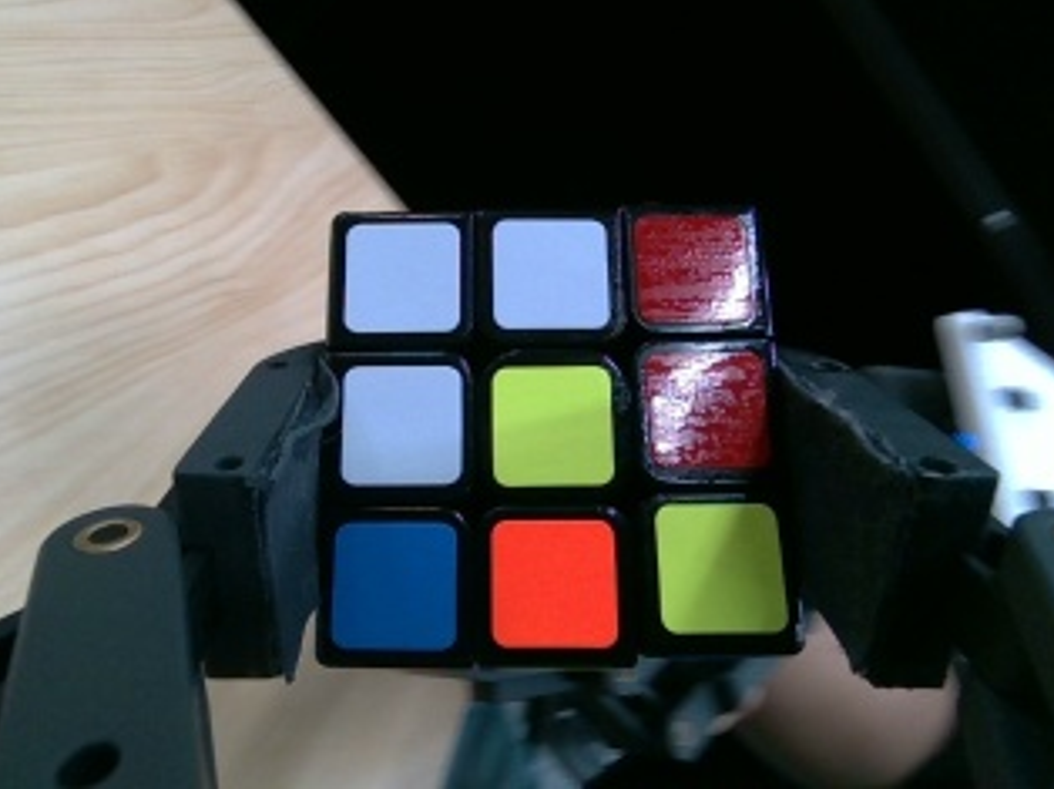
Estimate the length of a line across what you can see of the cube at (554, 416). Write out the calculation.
Physical span ≈ 6.0 cm
Edges: (550, 211), (561, 664)
Span in the image = √((561 − 550)² + (664 − 211)²) = 453 px
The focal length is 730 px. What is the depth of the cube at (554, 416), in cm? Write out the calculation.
Depth = focal length × physical span / span in the image = 730 × 6.0 / 453 = 9.7 cm
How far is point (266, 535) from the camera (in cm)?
7.0
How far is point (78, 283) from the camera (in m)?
0.253
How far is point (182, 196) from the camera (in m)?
0.326
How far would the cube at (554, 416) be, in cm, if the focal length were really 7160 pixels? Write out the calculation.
Depth = focal length × physical span / span in the image = 7160 × 6.0 / 453 = 94.8 cm
